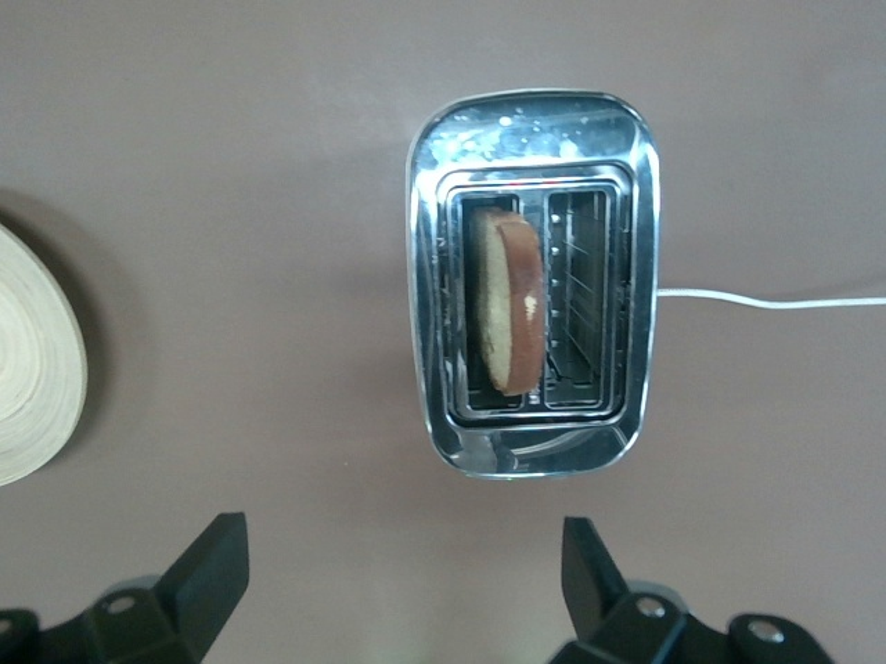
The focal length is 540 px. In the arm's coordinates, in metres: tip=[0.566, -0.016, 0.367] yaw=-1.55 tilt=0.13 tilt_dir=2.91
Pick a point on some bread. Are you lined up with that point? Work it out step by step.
Bread: pixel (508, 314)
Going straight down, the gripper lands at: (435, 355)
Gap right in the picture ≈ 0.042 m
Gap up in the picture ≈ 0.038 m
Picture right, in the arm's axes = (cos(yaw), sin(yaw)) = (cos(-1.55), sin(-1.55)) = (0.021, -1.000)
Picture up, in the arm's axes = (-sin(yaw), cos(yaw)) = (1.000, 0.021)
Move = gap right × picture right + gap up × picture up = 0.042 × (0.021, -1.000) + 0.038 × (1.000, 0.021) = (0.039, -0.041) m
Goal = tip + move = (0.566, -0.016) + (0.039, -0.041) = (0.605, -0.057) m
Distance to move = √(0.039² + (-0.041)²) = 0.057 m
Lined up (within 0.02 m)? 0.057 ≥ 0.02, so no
